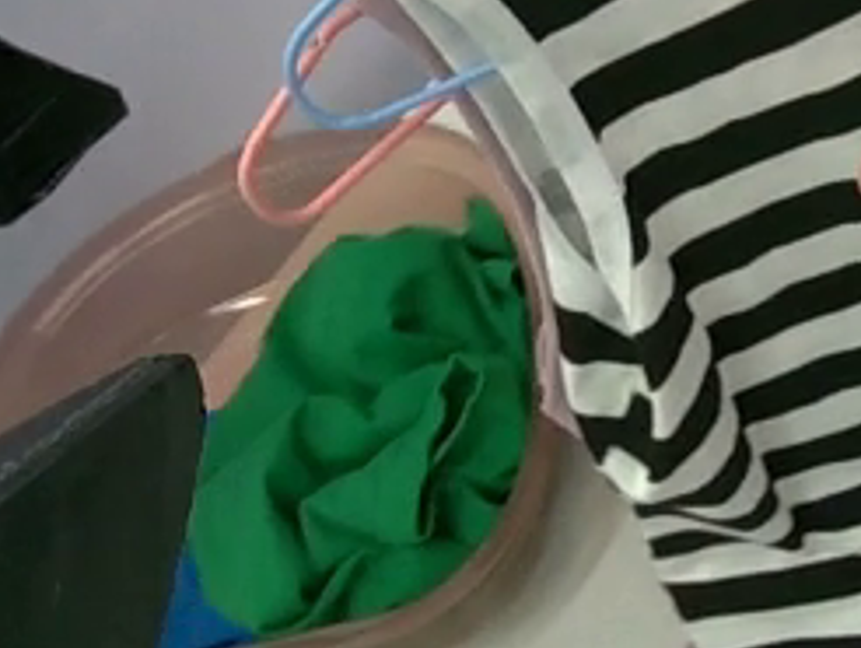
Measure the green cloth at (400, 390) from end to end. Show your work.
Real size ≈ 25.1 cm
Opposite edges: (258, 636), (499, 222)
Size in pixels = sqrt((499 - 258)^2 + (636 - 222)^2) = 479 px
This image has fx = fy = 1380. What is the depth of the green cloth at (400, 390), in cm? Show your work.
Distance from the camera = focal length * real size / size in pixels = 1380 * 25.1 / 479 = 72.3 cm
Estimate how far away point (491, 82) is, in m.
0.381
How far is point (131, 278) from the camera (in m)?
0.912
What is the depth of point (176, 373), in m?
0.140
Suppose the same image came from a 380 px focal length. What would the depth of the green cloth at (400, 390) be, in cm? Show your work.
Distance from the camera = focal length * real size / size in pixels = 380 * 25.1 / 479 = 19.9 cm
